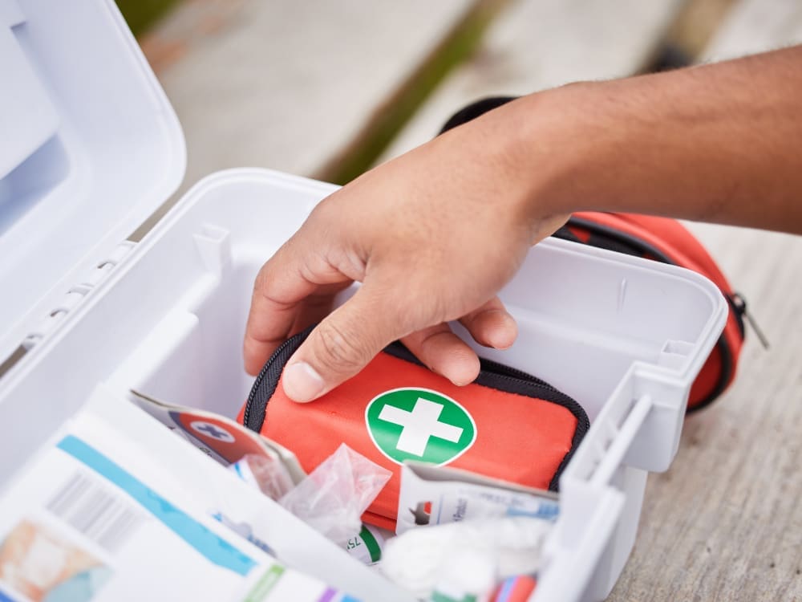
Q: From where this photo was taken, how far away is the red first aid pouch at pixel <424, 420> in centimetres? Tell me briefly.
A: 50.3 centimetres, roughly.
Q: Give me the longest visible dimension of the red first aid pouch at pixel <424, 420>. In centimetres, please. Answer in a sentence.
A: It comes to about 13.7 centimetres.
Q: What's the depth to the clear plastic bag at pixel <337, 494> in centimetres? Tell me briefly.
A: Depth: 47.5 centimetres.
